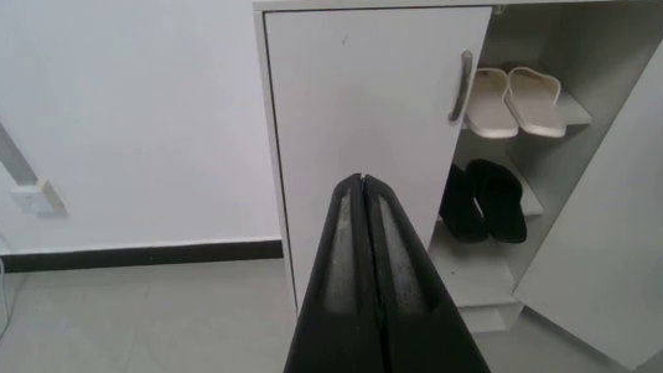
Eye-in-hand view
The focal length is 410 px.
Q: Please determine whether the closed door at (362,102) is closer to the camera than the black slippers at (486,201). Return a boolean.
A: true
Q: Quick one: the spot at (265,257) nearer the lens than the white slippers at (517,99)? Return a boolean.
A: false
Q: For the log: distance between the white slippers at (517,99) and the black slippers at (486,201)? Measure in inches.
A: I'd say 8.2 inches.
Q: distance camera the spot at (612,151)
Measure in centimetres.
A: The spot at (612,151) sits about 58.6 centimetres away.
